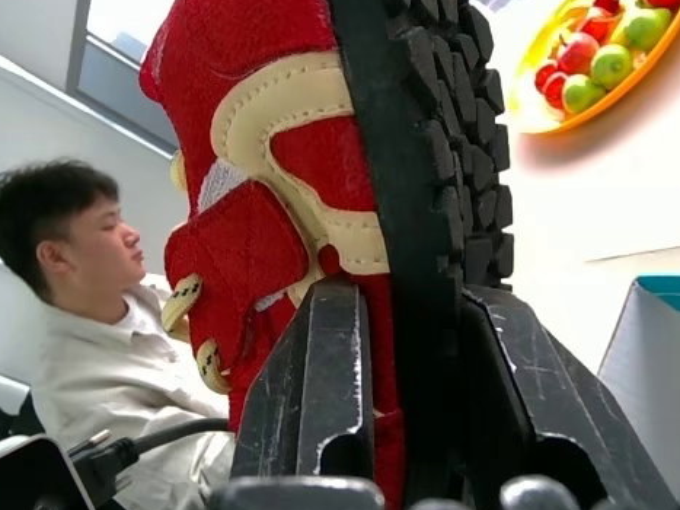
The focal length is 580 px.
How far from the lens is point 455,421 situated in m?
0.09

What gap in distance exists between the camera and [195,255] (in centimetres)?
11.9

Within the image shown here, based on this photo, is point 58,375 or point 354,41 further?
point 58,375

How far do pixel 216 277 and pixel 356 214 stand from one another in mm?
41

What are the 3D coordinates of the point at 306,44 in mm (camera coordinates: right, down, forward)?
(-5, -30, 84)

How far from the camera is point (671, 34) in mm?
458

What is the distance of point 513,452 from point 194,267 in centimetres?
7.9

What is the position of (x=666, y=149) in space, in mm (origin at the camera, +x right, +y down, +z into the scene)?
(242, -78, 415)

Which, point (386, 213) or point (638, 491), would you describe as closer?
point (638, 491)

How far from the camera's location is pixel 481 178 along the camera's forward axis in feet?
0.35

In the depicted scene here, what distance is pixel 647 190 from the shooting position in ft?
1.35

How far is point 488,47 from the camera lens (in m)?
0.12

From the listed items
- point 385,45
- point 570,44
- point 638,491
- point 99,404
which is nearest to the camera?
point 638,491

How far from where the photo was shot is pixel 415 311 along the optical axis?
3.27 inches

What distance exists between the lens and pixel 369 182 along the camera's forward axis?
0.09 metres

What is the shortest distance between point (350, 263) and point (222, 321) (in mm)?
44

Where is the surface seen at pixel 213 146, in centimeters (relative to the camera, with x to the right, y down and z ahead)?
(-2.1, -1.8, 10.0)

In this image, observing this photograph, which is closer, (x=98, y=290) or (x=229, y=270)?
(x=229, y=270)

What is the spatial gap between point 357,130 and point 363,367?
1.41 inches

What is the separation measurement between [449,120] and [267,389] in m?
0.05

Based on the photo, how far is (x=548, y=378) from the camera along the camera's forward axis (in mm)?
66

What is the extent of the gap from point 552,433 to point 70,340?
3.080 feet

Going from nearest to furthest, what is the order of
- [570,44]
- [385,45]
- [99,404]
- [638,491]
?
[638,491], [385,45], [570,44], [99,404]
